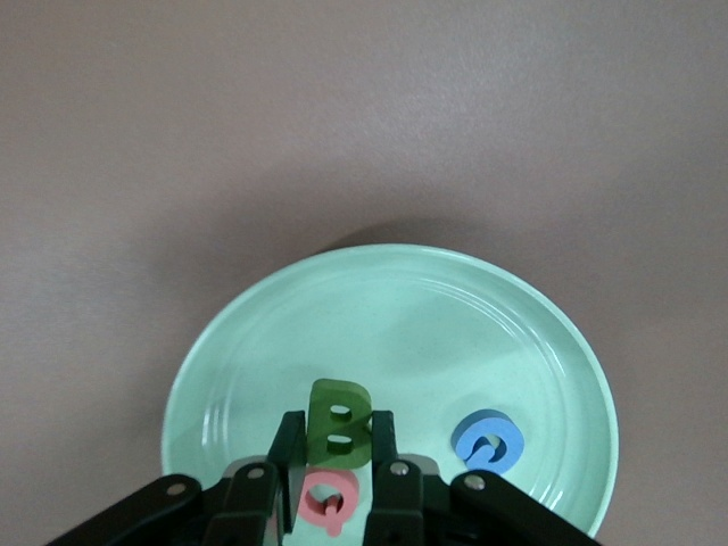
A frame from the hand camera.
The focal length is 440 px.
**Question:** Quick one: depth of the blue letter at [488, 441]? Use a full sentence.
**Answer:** The photo places the blue letter at [488, 441] at a depth of 208 millimetres.

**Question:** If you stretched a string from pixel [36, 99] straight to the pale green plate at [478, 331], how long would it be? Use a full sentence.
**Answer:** In the real scene, pixel [36, 99] and the pale green plate at [478, 331] are separated by 216 millimetres, point to point.

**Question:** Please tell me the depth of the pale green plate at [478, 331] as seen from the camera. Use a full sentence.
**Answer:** The z-distance from the camera to the pale green plate at [478, 331] is 200 millimetres.

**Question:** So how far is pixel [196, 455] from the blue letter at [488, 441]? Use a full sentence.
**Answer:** The vector from pixel [196, 455] to the blue letter at [488, 441] has a length of 137 millimetres.

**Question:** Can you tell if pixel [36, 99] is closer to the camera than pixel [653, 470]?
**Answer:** Yes

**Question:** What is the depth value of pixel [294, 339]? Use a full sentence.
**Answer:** The camera is separated from pixel [294, 339] by 202 millimetres.

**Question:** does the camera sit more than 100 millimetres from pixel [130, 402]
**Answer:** Yes

